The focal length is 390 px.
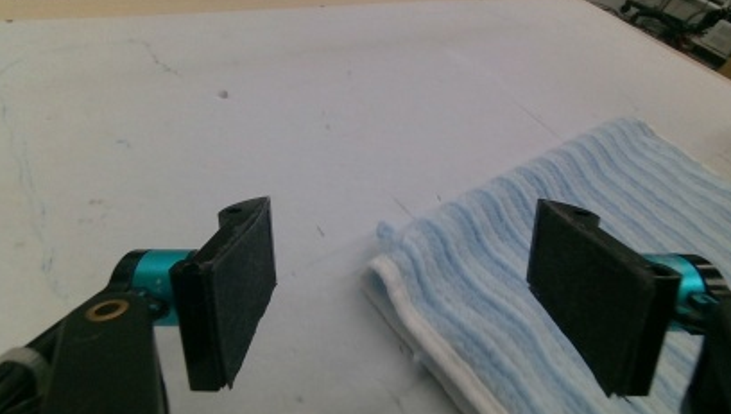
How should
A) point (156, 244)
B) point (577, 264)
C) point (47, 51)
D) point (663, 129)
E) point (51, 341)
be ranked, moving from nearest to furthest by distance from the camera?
point (51, 341)
point (577, 264)
point (156, 244)
point (47, 51)
point (663, 129)

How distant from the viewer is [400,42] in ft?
0.998

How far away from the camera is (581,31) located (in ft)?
1.411

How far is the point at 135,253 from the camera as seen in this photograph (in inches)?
3.12

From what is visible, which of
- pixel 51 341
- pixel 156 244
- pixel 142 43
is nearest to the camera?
pixel 51 341

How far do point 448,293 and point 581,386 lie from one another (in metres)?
0.059

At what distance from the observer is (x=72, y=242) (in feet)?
0.449

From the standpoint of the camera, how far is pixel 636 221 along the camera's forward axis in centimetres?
22.3

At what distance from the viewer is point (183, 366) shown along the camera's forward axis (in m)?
0.099

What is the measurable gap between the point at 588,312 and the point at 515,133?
195 millimetres

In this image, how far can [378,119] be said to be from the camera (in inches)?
9.03

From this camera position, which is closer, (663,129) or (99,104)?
(99,104)

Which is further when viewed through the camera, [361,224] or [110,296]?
[361,224]

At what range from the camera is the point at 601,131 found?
0.899 ft

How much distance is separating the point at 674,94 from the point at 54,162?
482mm

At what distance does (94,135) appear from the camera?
171 millimetres

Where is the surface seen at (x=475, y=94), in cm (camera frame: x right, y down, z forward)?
(7.9, -8.1, 27.7)

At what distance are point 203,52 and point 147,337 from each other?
0.719 ft

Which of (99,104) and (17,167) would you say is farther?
(99,104)

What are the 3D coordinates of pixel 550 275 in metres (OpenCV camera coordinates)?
(0.044, 0.016, 0.093)

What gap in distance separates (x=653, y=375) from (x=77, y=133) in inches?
8.43

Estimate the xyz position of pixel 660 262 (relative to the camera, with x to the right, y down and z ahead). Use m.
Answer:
(0.056, 0.011, 0.074)

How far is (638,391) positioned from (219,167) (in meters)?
0.165
